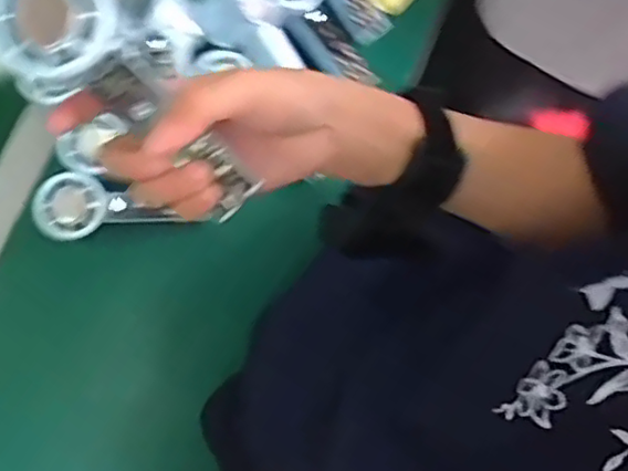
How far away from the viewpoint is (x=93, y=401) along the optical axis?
0.686 m

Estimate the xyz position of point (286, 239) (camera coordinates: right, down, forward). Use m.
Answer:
(-0.031, 0.002, 0.669)

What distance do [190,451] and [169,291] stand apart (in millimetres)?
164

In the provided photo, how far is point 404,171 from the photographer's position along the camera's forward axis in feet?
1.254

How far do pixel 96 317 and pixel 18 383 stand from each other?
0.342 ft

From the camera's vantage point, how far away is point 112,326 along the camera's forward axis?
69.4 centimetres

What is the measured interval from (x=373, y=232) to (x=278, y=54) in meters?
0.266

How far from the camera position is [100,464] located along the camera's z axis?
678mm

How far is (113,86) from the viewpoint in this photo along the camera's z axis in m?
0.295

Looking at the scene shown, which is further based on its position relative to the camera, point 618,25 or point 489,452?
point 618,25

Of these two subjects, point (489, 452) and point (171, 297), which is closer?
point (489, 452)

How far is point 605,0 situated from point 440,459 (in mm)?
512

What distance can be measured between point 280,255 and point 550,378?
1.368 ft

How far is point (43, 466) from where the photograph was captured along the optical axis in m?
0.660

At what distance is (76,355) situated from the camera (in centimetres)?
68.7

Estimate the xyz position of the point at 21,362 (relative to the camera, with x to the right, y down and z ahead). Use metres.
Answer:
(-0.308, 0.134, 0.669)

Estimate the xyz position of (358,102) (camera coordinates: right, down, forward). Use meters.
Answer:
(0.021, -0.071, 0.355)

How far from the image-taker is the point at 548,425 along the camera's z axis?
0.893 feet

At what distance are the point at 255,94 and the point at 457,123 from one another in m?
0.131

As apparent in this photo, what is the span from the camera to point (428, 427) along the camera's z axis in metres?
0.312
